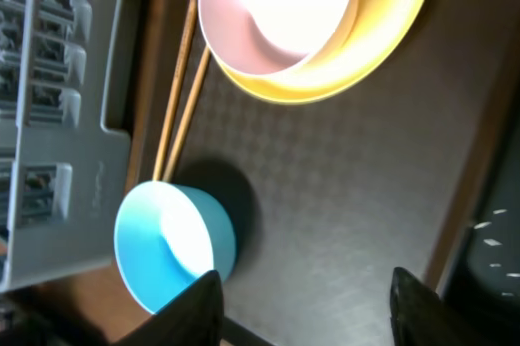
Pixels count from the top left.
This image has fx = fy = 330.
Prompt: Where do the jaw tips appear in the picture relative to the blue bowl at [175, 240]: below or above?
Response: below

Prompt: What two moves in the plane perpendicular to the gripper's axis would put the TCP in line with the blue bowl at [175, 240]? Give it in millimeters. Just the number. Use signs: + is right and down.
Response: -127, 122

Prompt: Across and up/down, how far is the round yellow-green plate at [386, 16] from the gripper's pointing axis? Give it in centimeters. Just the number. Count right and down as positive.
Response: 6, -8

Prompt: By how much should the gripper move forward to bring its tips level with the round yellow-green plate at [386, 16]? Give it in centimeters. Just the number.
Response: 17

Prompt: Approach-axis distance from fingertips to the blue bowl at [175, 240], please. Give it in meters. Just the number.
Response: 0.20

